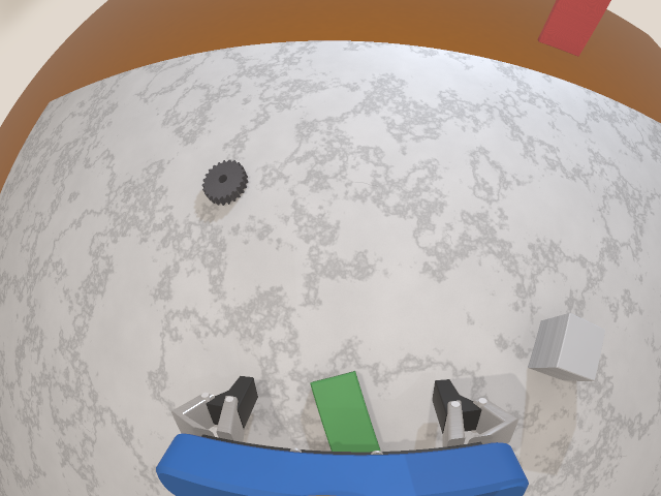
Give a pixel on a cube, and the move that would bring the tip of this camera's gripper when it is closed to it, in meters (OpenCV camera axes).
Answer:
(567, 348), offset (0.132, -0.022, -0.029)

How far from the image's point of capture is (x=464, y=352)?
0.556ft

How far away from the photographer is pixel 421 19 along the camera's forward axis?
146.4cm

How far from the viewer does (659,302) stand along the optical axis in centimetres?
15.5

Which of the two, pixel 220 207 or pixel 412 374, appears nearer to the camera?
pixel 412 374

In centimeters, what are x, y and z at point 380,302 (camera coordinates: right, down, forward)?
(3.2, 3.5, 18.7)

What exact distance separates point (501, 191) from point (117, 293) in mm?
324

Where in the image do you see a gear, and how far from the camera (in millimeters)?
(229, 187), 216 millimeters

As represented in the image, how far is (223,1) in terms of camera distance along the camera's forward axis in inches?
70.83

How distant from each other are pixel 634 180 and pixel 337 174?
1.086 feet

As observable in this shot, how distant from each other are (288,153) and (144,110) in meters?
0.212

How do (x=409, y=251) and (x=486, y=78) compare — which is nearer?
(x=409, y=251)

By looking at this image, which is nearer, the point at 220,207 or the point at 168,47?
the point at 220,207

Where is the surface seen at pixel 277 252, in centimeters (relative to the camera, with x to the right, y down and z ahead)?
(-3.7, 0.3, 20.4)

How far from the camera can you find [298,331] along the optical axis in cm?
18.5

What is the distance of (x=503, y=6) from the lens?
159.5 cm

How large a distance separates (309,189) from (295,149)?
4.2cm

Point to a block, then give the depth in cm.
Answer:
(344,413), 15.2 cm

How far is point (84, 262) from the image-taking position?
218 millimetres

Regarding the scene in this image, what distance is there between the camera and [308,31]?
144.9 cm
